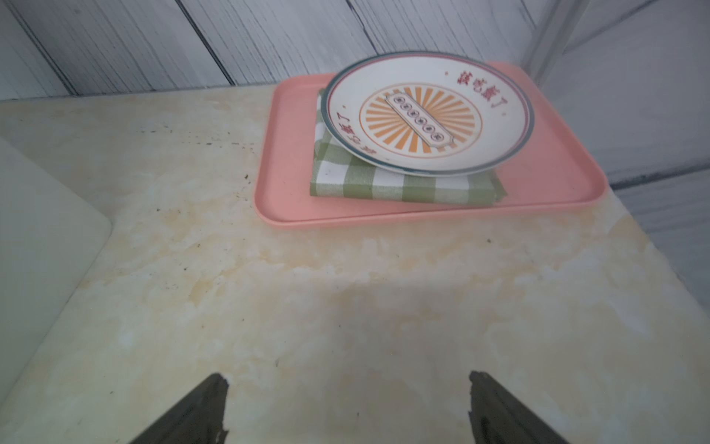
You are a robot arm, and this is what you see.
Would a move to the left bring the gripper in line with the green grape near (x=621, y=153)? No green grape in view
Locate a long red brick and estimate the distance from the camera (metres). Can't see any long red brick
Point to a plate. (x=422, y=115)
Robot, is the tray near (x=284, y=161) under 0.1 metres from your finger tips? No
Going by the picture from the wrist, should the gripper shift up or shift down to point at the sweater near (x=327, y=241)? Can't see any sweater
